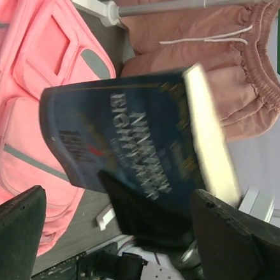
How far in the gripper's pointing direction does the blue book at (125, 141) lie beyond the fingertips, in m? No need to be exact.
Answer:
roughly 0.09 m
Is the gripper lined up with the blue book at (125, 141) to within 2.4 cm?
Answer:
nope
